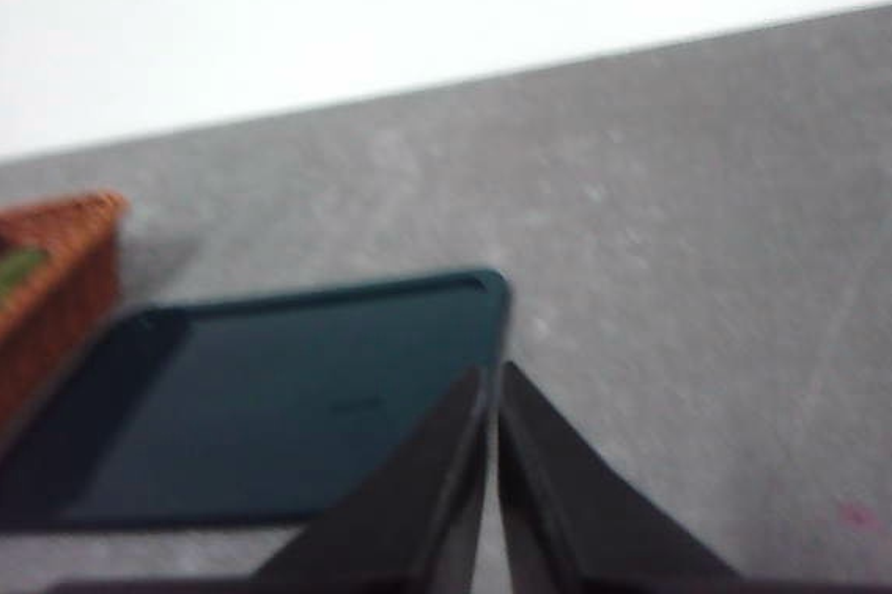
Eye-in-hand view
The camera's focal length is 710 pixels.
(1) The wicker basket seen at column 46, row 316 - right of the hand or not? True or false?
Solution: False.
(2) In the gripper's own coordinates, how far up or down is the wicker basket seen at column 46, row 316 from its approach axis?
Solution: Down by 0.137 metres.
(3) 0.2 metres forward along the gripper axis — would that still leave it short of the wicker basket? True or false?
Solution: True.
